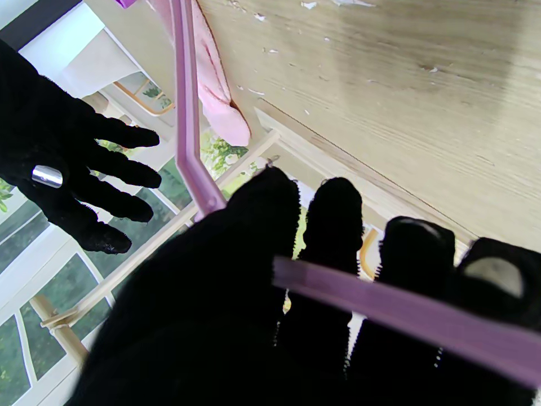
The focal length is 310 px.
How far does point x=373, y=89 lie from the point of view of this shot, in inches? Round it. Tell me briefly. 9 inches.
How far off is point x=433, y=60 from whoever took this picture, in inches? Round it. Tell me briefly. Approximately 7 inches.
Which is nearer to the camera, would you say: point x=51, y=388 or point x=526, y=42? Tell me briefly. Going with point x=526, y=42.
